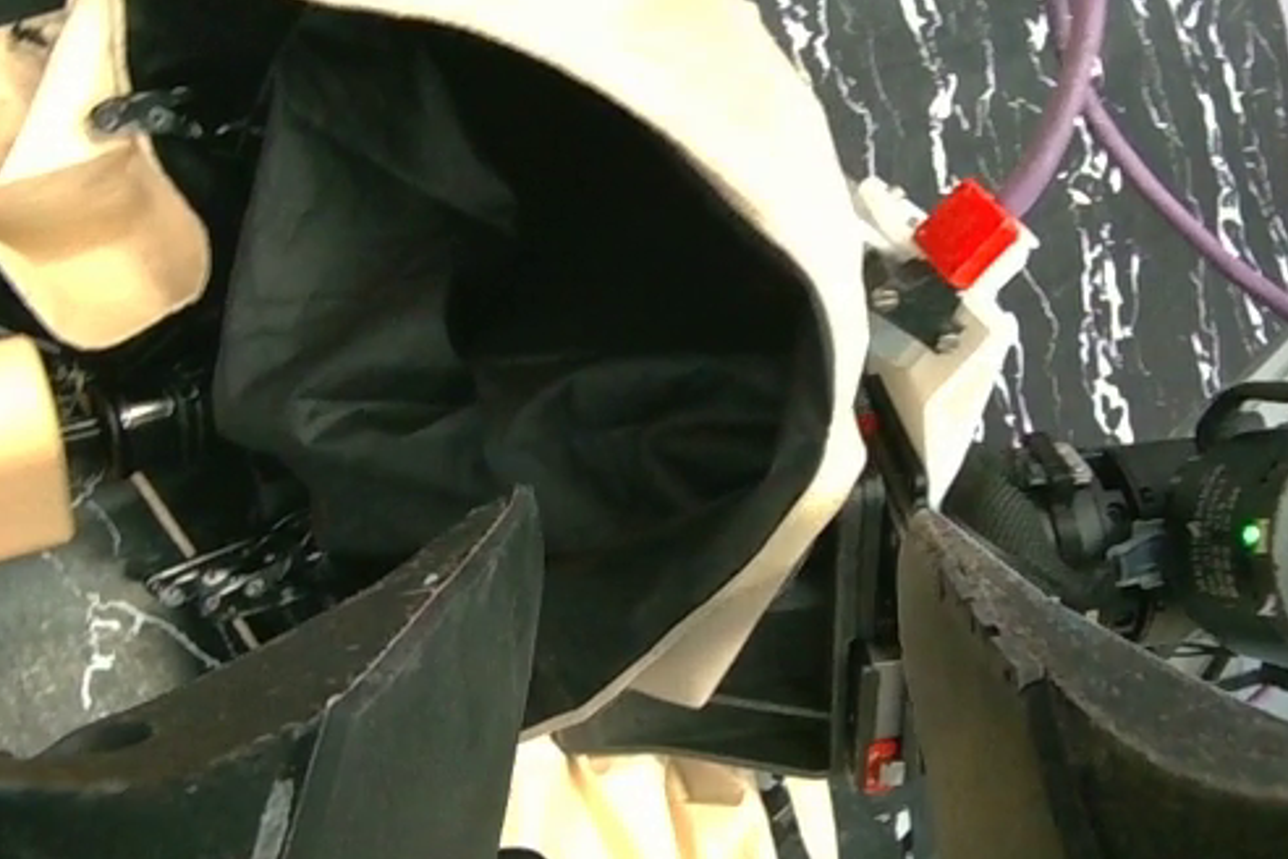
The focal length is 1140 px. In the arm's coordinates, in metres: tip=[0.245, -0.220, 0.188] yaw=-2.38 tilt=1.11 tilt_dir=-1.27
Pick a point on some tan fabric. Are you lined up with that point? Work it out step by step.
Tan fabric: pixel (645, 823)
Where the gripper would land if it went straight down: (710, 512)
Offset right in the picture: about 0.099 m, ignoring height (the point only appears left of the landing spot because of the viewpoint)
Offset up in the picture: about -0.097 m
Picture right, in the arm's axes = (cos(yaw), sin(yaw)) = (cos(-2.38), sin(-2.38)) = (-0.724, -0.690)
Picture up, in the arm's axes = (-sin(yaw), cos(yaw)) = (0.690, -0.724)
Move = offset right * picture right + offset up * picture up = 0.099 * (-0.724, -0.690) + (-0.097) * (0.690, -0.724) = (-0.139, 0.002) m
Target = tip + move = (0.245, -0.220) + (-0.139, 0.002) = (0.106, -0.218) m
Distance to move = sqrt((-0.139)^2 + 0.002^2) = 0.139 m
Lined up (within 0.02 m)? 0.139 >= 0.02, so no
